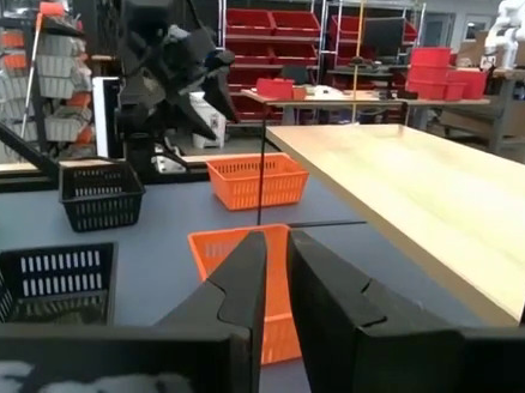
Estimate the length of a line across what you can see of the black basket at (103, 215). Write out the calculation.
Real size ≈ 9.9 cm
Edge pixels: (60, 200), (142, 194)
Size in pixels = √((142 - 60)² + (200 - 194)²) = 82 px
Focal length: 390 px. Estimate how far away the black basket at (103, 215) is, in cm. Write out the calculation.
Distance = focal length · real size / size in pixels = 390 · 9.9 / 82 = 47.1 cm
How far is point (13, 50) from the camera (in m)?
2.20
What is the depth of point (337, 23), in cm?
379.1
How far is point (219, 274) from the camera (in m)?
0.08
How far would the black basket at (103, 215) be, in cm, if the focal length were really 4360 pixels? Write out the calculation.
Distance = focal length · real size / size in pixels = 4360 · 9.9 / 82 = 526.4 cm
